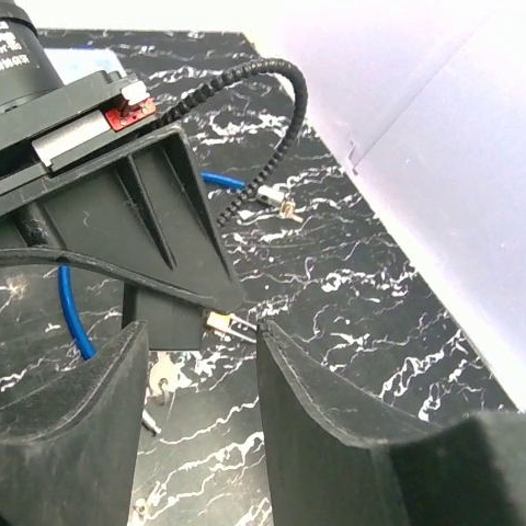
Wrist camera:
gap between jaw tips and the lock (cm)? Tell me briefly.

Roughly 4.9cm.

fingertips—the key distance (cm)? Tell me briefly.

About 39.0cm straight-line.

